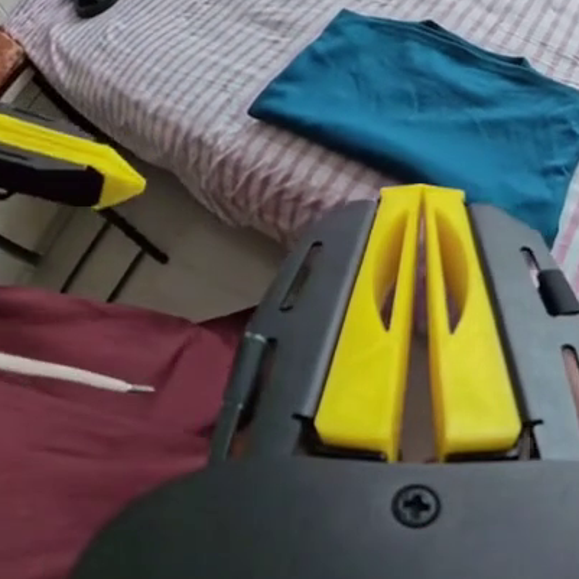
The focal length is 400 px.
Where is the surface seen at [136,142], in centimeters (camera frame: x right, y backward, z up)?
(-41.3, -99.6, 35.1)

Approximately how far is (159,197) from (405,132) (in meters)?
1.362

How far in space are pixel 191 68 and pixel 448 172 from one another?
693mm

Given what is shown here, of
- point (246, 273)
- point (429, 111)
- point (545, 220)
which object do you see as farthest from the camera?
point (246, 273)

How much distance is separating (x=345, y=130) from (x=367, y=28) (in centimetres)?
32.5

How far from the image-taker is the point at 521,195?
0.556 m

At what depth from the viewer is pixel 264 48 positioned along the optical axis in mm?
870

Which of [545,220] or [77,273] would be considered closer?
[545,220]

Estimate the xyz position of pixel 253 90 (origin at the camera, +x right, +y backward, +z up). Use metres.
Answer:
(-0.098, -0.827, 0.423)

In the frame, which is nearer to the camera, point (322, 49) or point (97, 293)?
point (322, 49)

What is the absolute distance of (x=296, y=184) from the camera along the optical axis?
0.727m

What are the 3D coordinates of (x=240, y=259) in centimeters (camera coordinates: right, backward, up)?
(-18.9, -157.4, 11.1)

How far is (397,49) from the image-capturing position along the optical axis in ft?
2.402

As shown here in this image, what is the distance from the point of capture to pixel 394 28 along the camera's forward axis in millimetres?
746

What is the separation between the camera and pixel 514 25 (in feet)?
2.220

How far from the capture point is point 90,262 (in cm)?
182.4

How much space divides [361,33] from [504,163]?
1.498ft

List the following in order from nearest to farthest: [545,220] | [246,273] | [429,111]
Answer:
[545,220] < [429,111] < [246,273]

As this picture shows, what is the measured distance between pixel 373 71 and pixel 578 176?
18.38 inches

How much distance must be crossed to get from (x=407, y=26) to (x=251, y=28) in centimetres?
41.2

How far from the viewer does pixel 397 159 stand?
2.039 feet

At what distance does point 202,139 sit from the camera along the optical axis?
0.835m

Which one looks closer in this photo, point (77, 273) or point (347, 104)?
point (347, 104)
